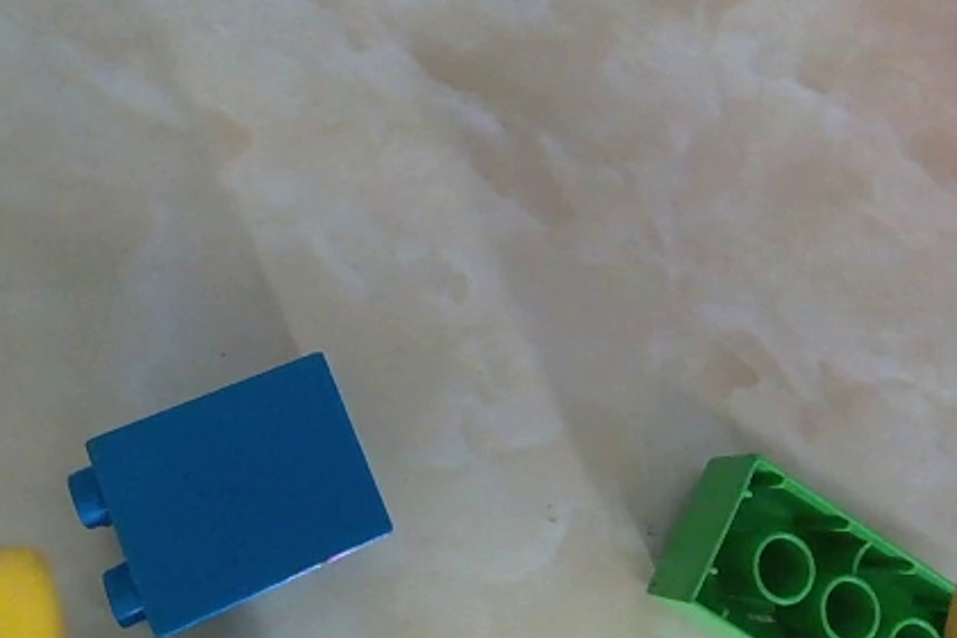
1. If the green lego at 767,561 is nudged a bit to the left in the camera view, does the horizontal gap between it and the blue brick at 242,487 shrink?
yes
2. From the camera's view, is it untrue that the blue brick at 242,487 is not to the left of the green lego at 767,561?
yes
